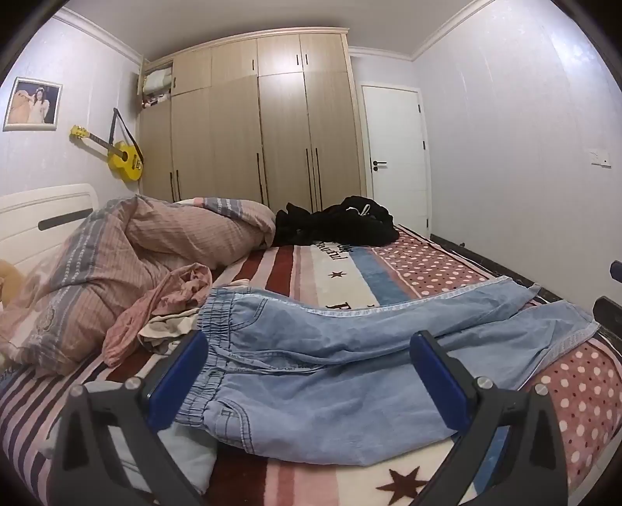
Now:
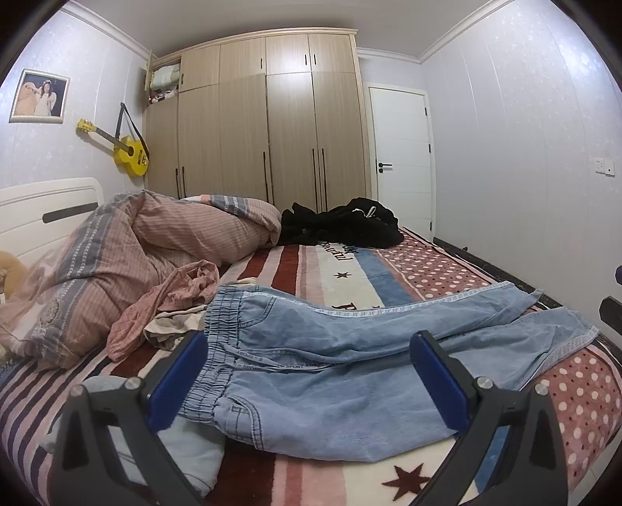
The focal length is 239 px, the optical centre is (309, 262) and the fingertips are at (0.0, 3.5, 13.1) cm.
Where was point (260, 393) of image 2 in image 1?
[251, 396]
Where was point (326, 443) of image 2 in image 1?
[318, 447]
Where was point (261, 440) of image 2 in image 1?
[251, 444]
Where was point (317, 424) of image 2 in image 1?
[308, 427]
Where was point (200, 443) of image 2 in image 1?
[191, 447]
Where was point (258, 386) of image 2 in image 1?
[250, 389]
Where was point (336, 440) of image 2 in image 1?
[328, 443]
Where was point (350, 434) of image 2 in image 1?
[342, 437]
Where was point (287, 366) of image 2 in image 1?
[279, 369]
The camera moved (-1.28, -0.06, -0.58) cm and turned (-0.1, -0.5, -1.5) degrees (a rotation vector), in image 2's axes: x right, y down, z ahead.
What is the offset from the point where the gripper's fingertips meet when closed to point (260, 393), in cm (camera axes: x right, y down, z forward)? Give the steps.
Same point in image 1: (251, 396)
Lens distortion: too large to triangulate
Depth by eye ~ 28.0 cm
Right of the camera ~ -6.6 cm
Down from the camera ~ 17.5 cm
From the fingertips = (right, down, depth) - fingertips = (-6.6, 17.5, 28.0) - (0.0, 3.5, 13.1) = (-6.6, 14.0, 14.9) cm
Would closing now pinch that exact spot? no
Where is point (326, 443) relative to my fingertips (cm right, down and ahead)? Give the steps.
Same point in image 1: (318, 447)
Lens distortion: too large to triangulate
Depth by eye ~ 19.5 cm
Right of the camera ~ 1.8 cm
Down from the camera ~ 18.9 cm
From the fingertips = (right, down, depth) - fingertips = (1.8, 18.9, 19.5) - (0.0, 3.5, 13.1) = (1.8, 15.4, 6.4) cm
Would closing now pinch that exact spot? no
